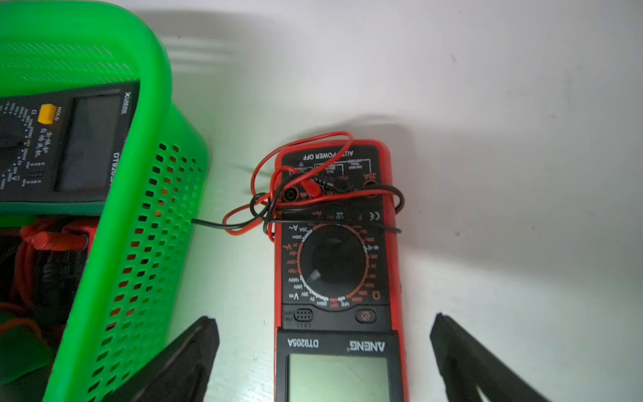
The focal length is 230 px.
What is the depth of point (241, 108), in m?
0.222
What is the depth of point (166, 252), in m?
0.164
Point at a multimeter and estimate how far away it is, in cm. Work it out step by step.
Location: (63, 131)
Edges: (69, 90), (69, 202)
Size in pixels = 202 − 90 = 112 px
Real size ≈ 7.5 cm
Distance = focal length × real size ÷ size in pixels = 230 × 7.5 ÷ 112 = 15.4 cm
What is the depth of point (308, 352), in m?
0.143
